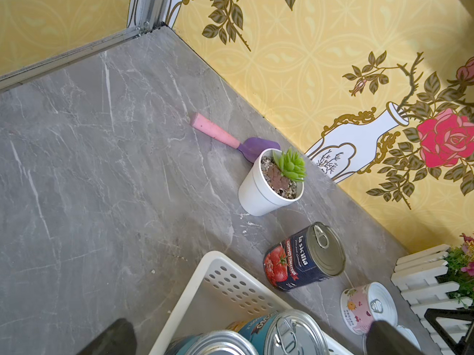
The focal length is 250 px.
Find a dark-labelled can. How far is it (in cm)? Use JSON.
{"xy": [285, 336], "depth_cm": 24.8}
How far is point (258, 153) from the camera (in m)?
0.498
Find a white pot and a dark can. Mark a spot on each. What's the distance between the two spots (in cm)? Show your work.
White pot: pixel (260, 200), depth ~ 39.6 cm
Dark can: pixel (307, 258), depth ~ 32.8 cm
Difference across the image ~ 9.2 cm
Depth difference = 39.6 - 32.8 = 6.8 cm
Total distance = sqrt(difference across the image**2 + depth difference**2) = sqrt(9.2**2 + 6.8**2) = 11.4 cm
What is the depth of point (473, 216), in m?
0.601
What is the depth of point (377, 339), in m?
0.089
